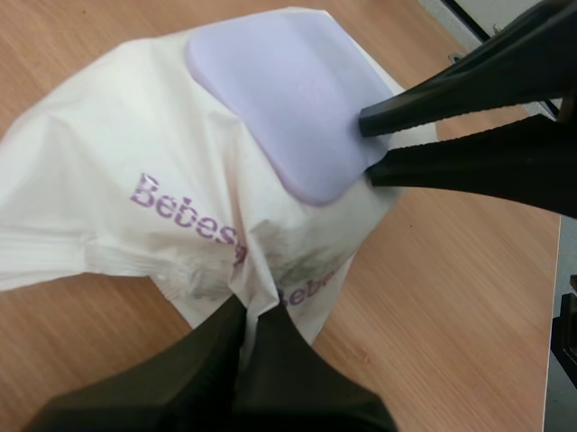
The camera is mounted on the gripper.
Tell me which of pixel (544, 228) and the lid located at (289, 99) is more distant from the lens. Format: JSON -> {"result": "pixel (544, 228)"}
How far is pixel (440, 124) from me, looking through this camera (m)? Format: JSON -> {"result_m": 0.390}
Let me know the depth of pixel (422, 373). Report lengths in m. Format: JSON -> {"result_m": 0.198}
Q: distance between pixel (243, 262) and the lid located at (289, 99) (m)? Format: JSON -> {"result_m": 0.061}
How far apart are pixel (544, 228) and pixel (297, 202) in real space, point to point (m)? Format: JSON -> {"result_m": 0.391}
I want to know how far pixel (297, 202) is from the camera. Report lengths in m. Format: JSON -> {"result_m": 0.117}
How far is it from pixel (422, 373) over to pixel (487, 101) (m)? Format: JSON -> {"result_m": 0.156}
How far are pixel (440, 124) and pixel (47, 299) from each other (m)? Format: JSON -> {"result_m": 0.388}
